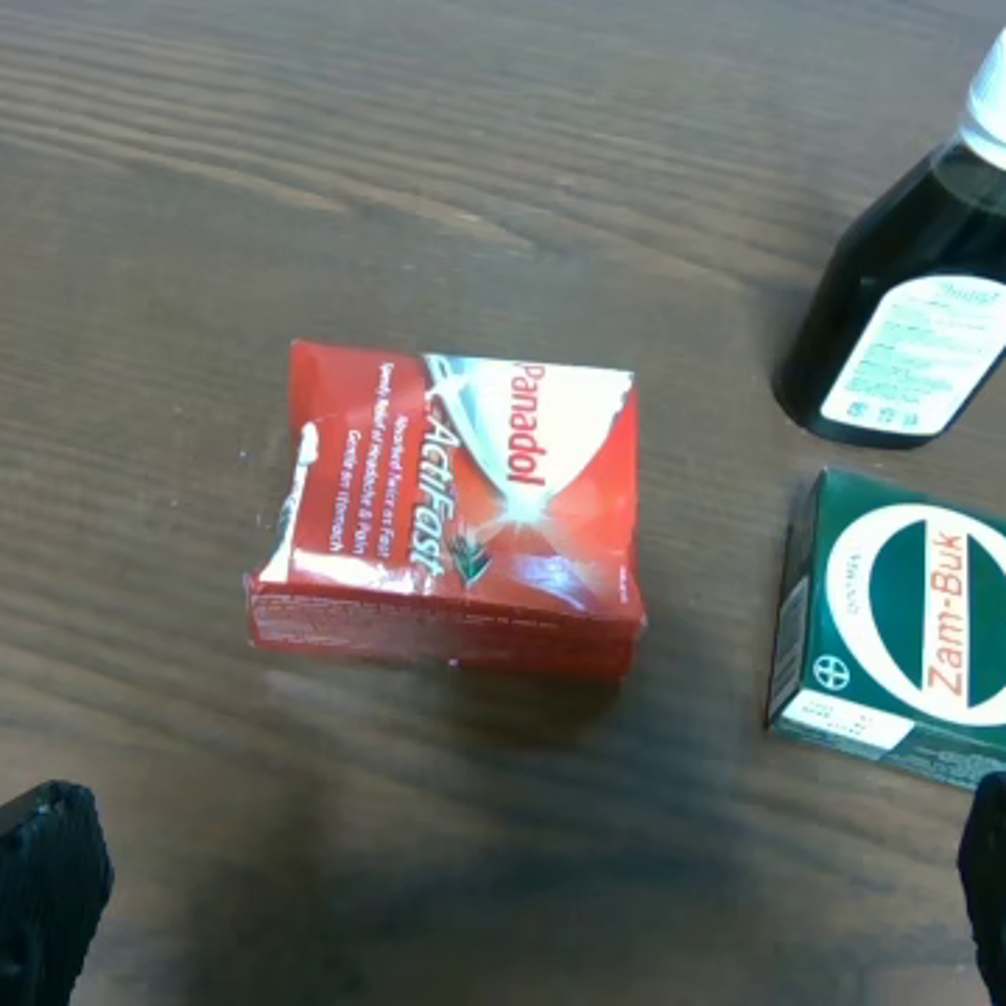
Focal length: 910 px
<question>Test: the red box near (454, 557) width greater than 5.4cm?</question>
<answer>yes</answer>
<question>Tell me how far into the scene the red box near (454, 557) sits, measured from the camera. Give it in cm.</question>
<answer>~19.2cm</answer>
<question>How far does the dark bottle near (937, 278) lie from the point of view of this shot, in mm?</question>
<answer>~210mm</answer>
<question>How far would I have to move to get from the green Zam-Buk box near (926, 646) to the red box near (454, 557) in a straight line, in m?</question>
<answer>~0.105m</answer>
